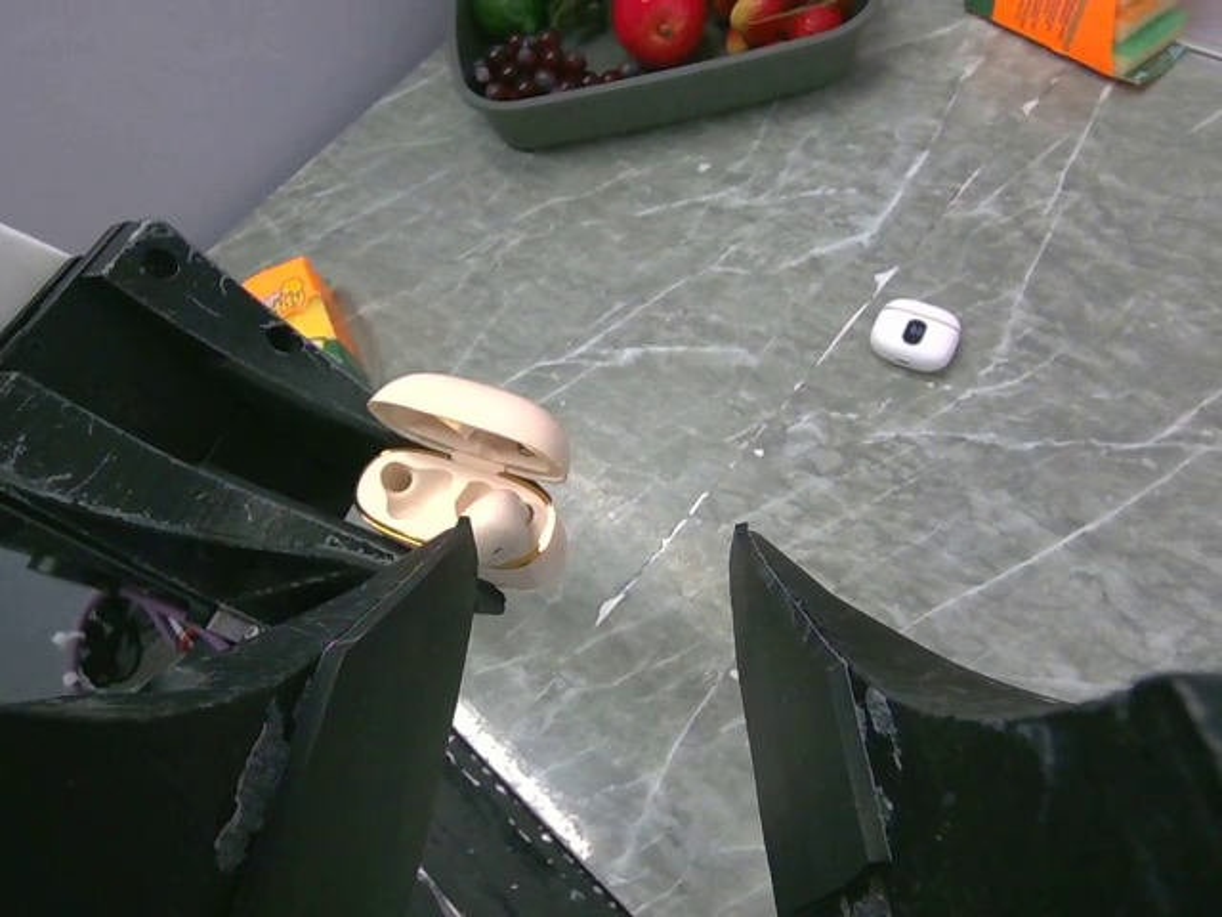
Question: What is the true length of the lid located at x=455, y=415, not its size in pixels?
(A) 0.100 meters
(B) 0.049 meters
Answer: B

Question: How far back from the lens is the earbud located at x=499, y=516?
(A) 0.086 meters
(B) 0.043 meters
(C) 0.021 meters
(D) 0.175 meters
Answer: D

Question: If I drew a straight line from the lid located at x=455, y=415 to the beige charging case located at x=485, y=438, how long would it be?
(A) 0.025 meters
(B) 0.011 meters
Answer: B

